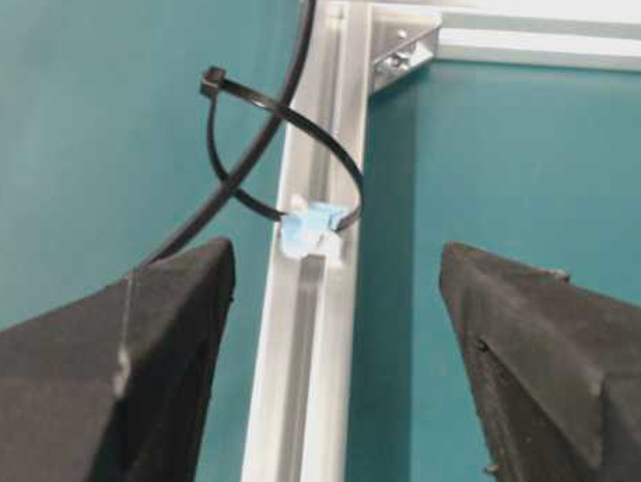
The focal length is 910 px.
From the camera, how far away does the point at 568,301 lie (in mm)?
105

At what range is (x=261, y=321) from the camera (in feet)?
1.07

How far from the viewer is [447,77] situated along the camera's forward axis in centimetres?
39.9

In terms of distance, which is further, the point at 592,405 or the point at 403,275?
the point at 403,275

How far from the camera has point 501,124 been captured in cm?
38.1

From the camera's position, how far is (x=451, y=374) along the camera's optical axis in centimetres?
31.1

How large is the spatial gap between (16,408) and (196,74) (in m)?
0.36

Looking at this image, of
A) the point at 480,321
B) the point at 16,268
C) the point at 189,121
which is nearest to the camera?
the point at 480,321

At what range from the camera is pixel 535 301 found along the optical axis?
10.6cm

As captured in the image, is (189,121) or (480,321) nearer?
(480,321)

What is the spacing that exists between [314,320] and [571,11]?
0.19 metres

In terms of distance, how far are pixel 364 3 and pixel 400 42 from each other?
0.03 metres

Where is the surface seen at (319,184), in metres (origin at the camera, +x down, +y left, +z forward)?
(-0.021, 0.000, 0.345)

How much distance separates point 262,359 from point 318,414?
0.091 feet

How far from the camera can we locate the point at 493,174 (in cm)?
36.3

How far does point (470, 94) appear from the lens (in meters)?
0.39

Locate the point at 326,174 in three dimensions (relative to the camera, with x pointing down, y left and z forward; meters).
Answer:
(-0.025, -0.002, 0.348)
